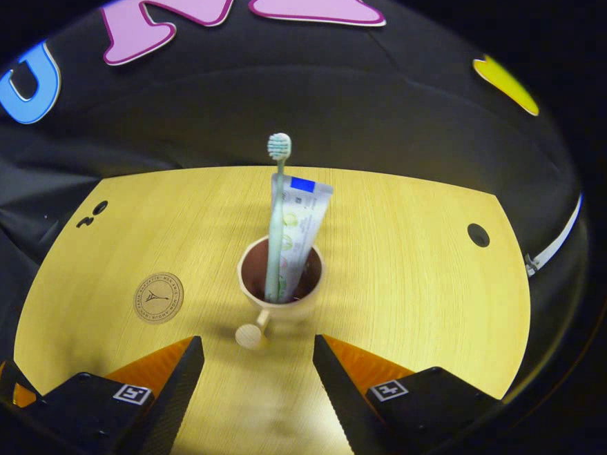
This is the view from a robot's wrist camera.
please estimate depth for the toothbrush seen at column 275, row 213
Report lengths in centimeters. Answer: 19.2
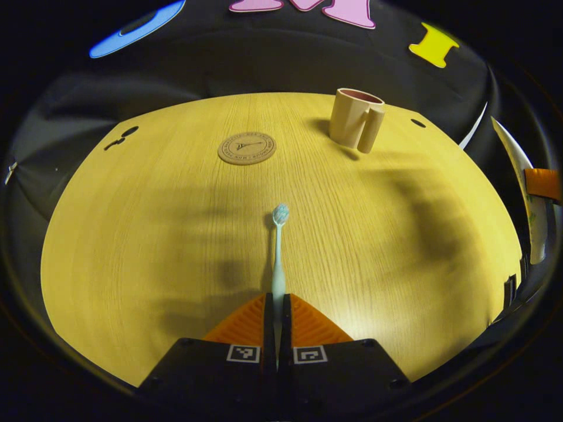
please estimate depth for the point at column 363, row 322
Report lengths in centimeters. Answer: 13.7
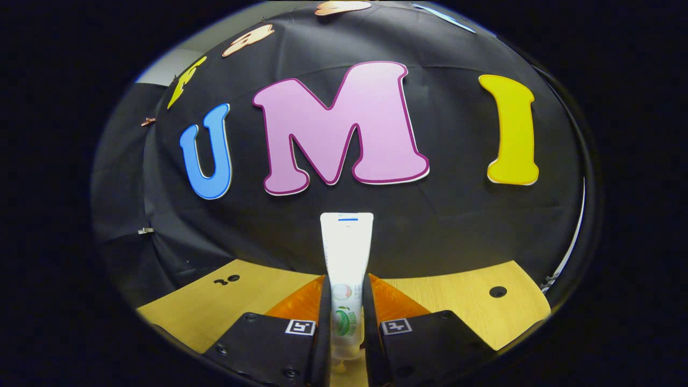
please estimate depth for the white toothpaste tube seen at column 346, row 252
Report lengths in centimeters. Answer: 12.6
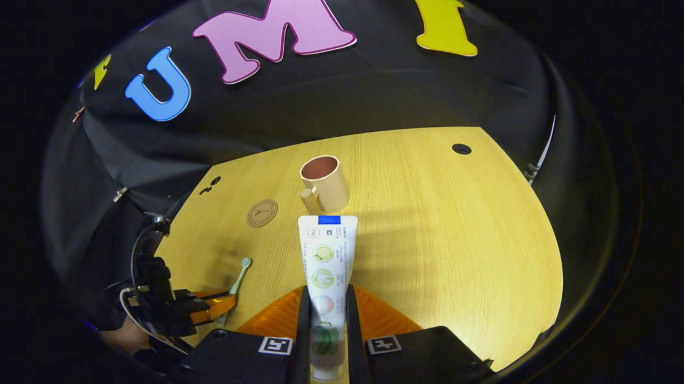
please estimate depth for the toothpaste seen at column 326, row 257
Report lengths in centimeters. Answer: 12.1
